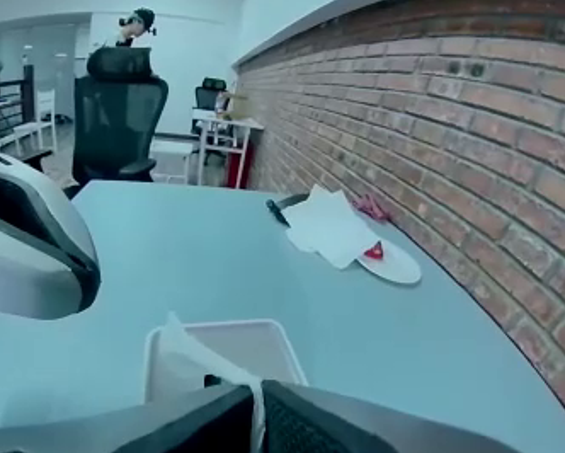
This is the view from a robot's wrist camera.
**the white rectangular tissue box near x=268, y=341 vs the spot at pixel x=233, y=75, which is further away
Answer in JSON.**
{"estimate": "spot at pixel x=233, y=75"}

**Estimate depth: the spot at pixel x=361, y=77. Report lengths in mm. Answer in JSON.**
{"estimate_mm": 906}

**How much is the distance from the white rectangular tissue box near x=268, y=341 to the spot at pixel x=233, y=75 (mm)? Answer in JSON.**
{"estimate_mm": 4390}

**Is the gap between the camera and the spot at pixel x=245, y=65 smaller than 5000 mm? Answer in JSON.**
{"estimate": true}

**farther from camera: the spot at pixel x=43, y=218 or the spot at pixel x=126, y=126? Answer in JSON.**
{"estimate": "spot at pixel x=126, y=126"}

**The spot at pixel x=114, y=334 vs the spot at pixel x=279, y=295, which is nearer the lens? Answer in JSON.**
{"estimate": "spot at pixel x=114, y=334"}

